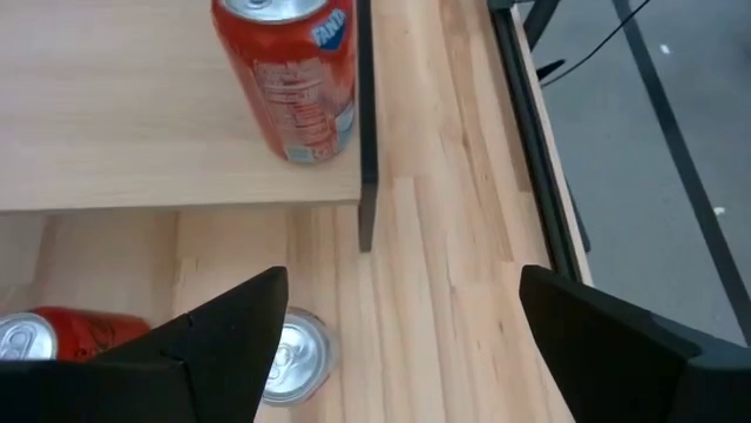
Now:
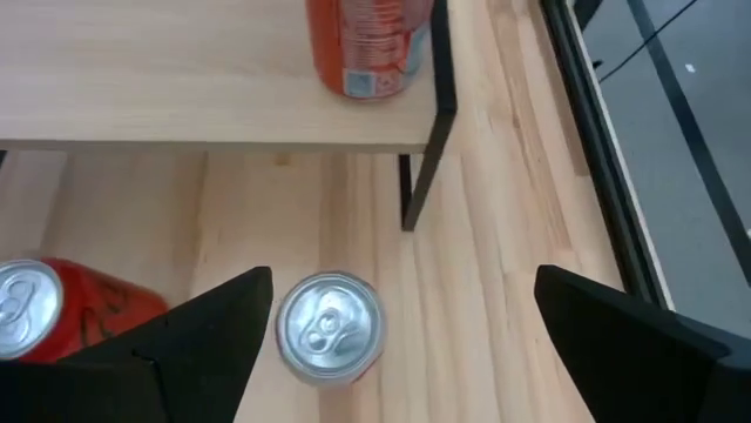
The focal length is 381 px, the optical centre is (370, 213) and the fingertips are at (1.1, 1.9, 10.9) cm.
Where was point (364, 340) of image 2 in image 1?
[313, 365]
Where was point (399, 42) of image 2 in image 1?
[325, 126]
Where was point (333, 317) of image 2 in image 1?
[285, 351]
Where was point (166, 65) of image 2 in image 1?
[133, 134]
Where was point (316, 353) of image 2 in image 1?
[273, 382]
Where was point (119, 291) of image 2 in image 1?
[106, 329]
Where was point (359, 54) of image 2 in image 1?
[294, 137]
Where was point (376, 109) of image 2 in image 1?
[317, 169]
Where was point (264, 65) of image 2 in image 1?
[220, 130]
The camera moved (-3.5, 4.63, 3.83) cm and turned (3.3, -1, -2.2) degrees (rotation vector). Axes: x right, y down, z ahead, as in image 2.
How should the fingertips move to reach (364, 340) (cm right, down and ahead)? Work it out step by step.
Same point in image 1: (313, 365)
Lens distortion: small
Corrected for the turn = (313, 365) rotated by (-3.3, 1, 2.2) degrees = (312, 388)
Parallax in x = 312 − 364 = -52 px
Pixels from centre = 312 − 370 = -58 px
Depth = (focal length × move right − pixels from centre × move ahead) ÷ parallax = (381 × (-3.5) − (-58) × 3.83) ÷ (-52) = (-1333.5 − (-222.14)) ÷ (-52) = -1111.36 ÷ (-52) = 21.4 cm
Right of the camera = (x − centre x) × depth ÷ focal length = (364 − 370) × 21.4 ÷ 381 = -0.3 cm
Down from the camera = (y − centre y) × depth ÷ focal length = (340 − 213) × 21.4 ÷ 381 = 7.1 cm
From the fingertips = (right, down, depth) − fingertips = (-0.3, 7.1, 21.4) − (1.1, 1.9, 10.9) = (-1.4, 5.2, 10.5) cm
Between the fingers? no
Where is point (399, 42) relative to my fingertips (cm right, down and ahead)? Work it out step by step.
Same point in image 1: (325, 126)
Lens distortion: small
Corrected for the turn = (325, 126) rotated by (-3.3, 1, 2.2) degrees = (335, 147)
Parallax in y = 147 − 42 = 105 px
Pixels from centre = 147 − 213 = -66 px
Depth = (focal length × move down − pixels from centre × move ahead) ÷ parallax = (381 × 4.63 − (-66) × 3.83) ÷ 105 = (1764.03 − (-252.78)) ÷ 105 = 2016.81 ÷ 105 = 19.2 cm
Right of the camera = (x − centre x) × depth ÷ focal length = (399 − 370) × 19.2 ÷ 381 = 1.5 cm
Down from the camera = (y − centre y) × depth ÷ focal length = (42 − 213) × 19.2 ÷ 381 = -8.6 cm
From the fingertips = (right, down, depth) − fingertips = (1.5, -8.6, 19.2) − (1.1, 1.9, 10.9) = (0.4, -10.5, 8.3) cm
Between the fingers? no
